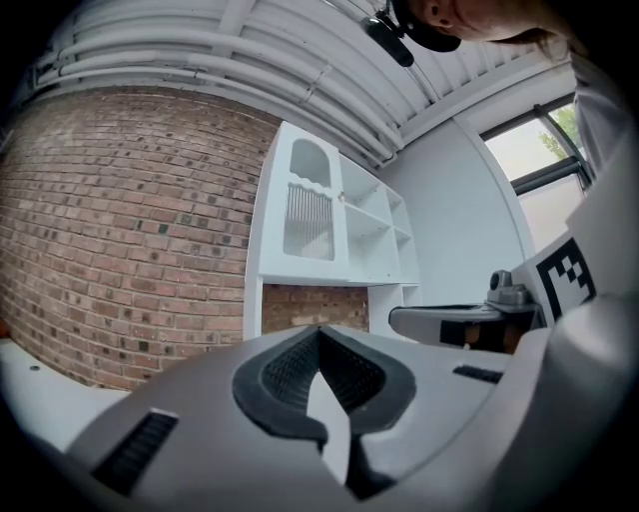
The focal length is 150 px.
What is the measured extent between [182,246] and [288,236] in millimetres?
458

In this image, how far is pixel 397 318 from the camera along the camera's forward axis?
0.403ft

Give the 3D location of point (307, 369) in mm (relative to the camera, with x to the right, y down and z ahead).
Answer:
(-8, 77, 88)

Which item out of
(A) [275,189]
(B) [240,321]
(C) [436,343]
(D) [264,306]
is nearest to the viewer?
(C) [436,343]

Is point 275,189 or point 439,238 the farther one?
point 439,238

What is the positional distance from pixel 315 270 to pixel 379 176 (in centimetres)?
181.0

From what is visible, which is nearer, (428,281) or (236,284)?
(236,284)

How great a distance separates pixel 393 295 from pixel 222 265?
85.6 cm

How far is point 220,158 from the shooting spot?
2.108 ft

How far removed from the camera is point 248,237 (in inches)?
26.09

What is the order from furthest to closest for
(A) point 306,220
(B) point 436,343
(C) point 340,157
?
(C) point 340,157, (A) point 306,220, (B) point 436,343

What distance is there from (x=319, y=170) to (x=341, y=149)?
1001 mm

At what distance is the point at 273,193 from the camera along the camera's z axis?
0.414 m

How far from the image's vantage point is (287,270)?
1.272ft

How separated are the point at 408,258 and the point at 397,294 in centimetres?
36.1

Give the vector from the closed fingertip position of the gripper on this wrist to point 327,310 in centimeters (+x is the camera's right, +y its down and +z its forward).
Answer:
(4.6, 26.1, 71.6)

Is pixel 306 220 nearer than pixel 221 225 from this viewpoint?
Yes

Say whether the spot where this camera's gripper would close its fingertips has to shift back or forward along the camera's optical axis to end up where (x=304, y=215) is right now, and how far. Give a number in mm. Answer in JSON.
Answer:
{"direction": "forward", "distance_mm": 382}

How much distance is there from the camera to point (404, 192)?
140.2cm

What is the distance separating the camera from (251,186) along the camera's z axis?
0.721 metres

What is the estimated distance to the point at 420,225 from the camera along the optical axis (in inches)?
48.45

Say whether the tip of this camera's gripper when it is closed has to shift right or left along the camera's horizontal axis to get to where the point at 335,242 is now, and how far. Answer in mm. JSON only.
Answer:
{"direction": "right", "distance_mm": 52}

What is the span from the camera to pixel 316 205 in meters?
0.523

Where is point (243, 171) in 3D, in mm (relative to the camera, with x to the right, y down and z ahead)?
(-410, -455, 710)

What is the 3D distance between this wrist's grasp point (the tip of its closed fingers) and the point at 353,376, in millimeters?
44

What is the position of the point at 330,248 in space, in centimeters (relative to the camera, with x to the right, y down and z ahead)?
(4.2, -2.3, 51.0)

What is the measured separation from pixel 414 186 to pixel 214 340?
6.310 feet
